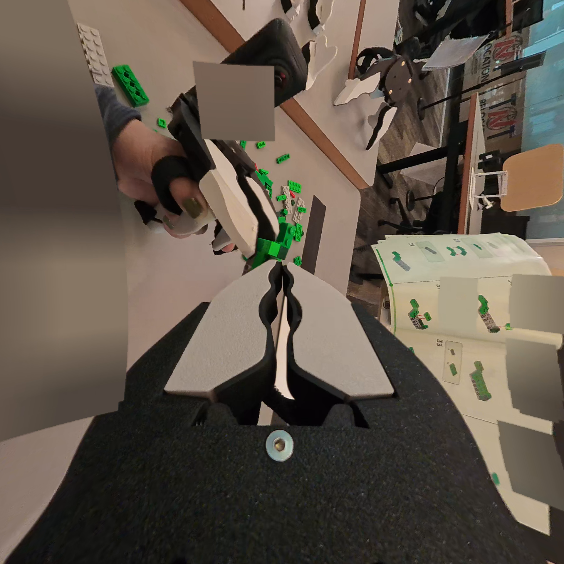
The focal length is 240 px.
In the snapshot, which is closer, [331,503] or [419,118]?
[331,503]

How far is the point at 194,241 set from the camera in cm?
31.0

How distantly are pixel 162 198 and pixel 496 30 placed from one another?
349.4cm

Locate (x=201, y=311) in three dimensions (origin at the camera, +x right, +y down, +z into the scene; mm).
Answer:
(-31, 11, 90)

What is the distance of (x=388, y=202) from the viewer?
239.4 centimetres

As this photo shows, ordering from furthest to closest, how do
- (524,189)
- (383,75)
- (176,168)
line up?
1. (524,189)
2. (383,75)
3. (176,168)

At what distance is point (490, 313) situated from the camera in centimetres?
28.5

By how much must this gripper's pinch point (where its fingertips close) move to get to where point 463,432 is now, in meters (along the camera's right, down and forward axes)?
(0.043, 0.045, -0.088)

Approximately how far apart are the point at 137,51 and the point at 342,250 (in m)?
0.467

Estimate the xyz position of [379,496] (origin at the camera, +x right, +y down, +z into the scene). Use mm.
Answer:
(18, 39, 43)

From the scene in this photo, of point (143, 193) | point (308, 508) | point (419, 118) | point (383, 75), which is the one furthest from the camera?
point (419, 118)

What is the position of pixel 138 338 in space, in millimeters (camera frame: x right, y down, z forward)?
(-163, 64, 269)

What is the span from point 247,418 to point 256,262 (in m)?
0.307

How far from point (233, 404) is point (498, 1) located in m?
3.472

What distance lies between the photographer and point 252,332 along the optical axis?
0.082 meters

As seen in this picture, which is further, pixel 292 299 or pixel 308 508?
pixel 292 299

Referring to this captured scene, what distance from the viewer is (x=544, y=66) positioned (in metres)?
3.104

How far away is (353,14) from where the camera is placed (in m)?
0.501

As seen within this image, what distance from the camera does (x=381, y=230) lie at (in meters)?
2.271

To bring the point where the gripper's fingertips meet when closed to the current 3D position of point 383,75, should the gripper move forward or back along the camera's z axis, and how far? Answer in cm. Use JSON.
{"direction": "forward", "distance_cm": 29.9}

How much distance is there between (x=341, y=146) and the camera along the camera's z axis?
492mm

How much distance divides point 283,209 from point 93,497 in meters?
0.407

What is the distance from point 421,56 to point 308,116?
10.940 feet

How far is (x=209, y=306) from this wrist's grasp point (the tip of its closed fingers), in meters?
0.061

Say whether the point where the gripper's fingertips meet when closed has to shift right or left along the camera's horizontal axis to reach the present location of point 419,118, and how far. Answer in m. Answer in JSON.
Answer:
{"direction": "right", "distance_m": 1.716}

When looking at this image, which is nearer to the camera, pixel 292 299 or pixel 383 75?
pixel 292 299

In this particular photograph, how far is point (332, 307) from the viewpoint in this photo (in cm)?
9.3
